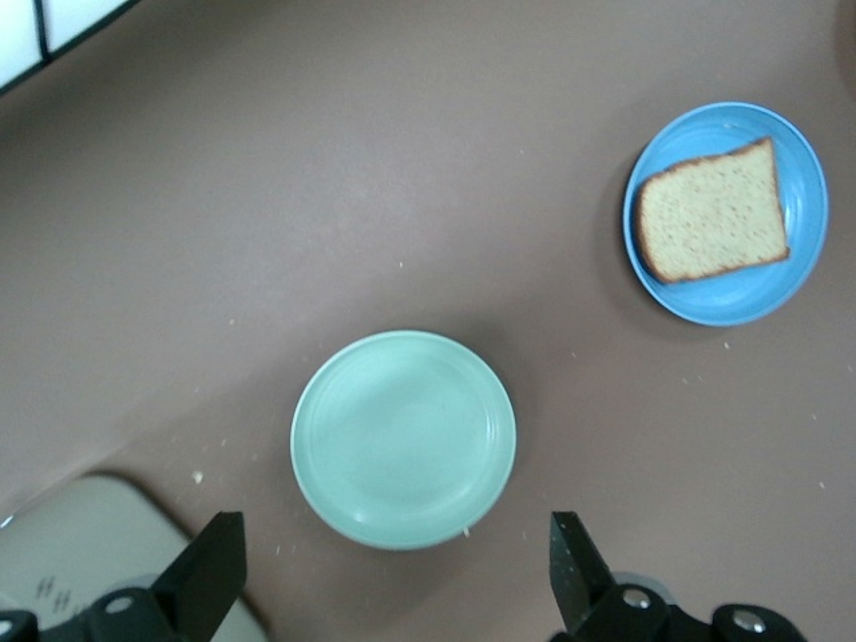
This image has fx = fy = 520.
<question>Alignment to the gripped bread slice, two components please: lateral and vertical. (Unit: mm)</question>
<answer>262 mm to the right / 132 mm up</answer>
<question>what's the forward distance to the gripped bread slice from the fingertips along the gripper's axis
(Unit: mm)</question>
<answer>317 mm</answer>
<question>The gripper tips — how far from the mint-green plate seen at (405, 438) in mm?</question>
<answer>315 mm</answer>
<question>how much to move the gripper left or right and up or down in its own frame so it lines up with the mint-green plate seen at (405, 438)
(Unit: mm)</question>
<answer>14 mm to the left / 67 mm down</answer>
